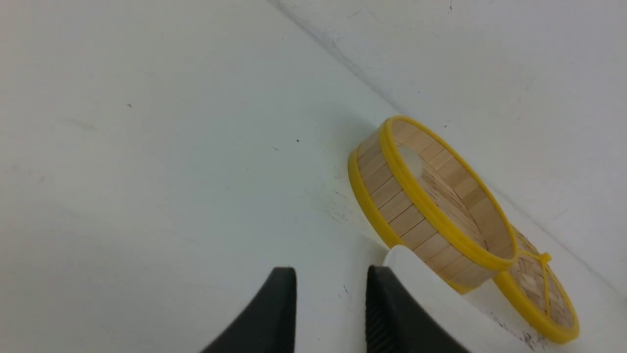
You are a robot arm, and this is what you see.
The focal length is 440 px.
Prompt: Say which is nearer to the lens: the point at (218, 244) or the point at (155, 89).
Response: the point at (218, 244)

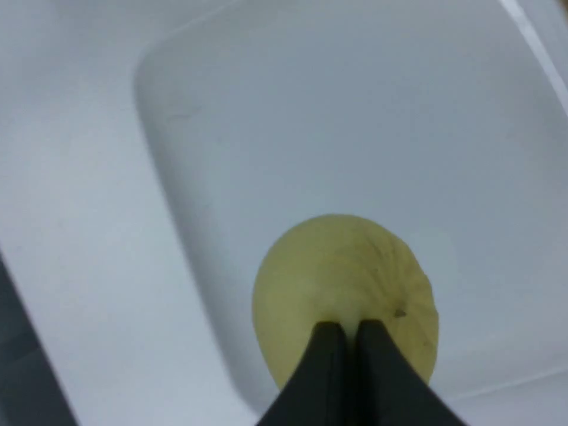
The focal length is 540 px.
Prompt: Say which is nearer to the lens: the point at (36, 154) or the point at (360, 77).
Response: the point at (360, 77)

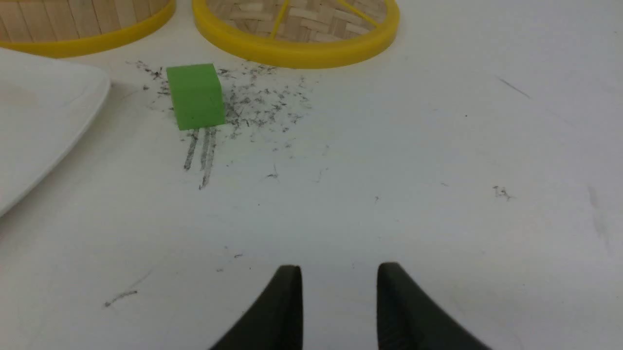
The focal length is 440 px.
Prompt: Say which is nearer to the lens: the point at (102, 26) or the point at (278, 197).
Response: the point at (278, 197)

